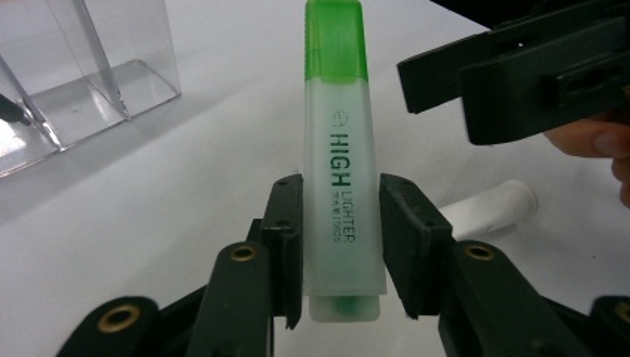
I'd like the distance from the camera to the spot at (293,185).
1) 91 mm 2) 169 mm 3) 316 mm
1)
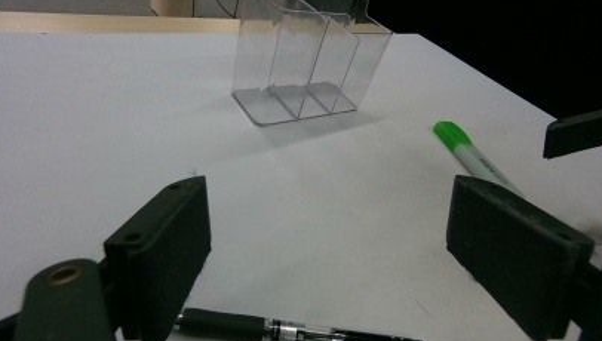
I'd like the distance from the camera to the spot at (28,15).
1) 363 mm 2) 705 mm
1)
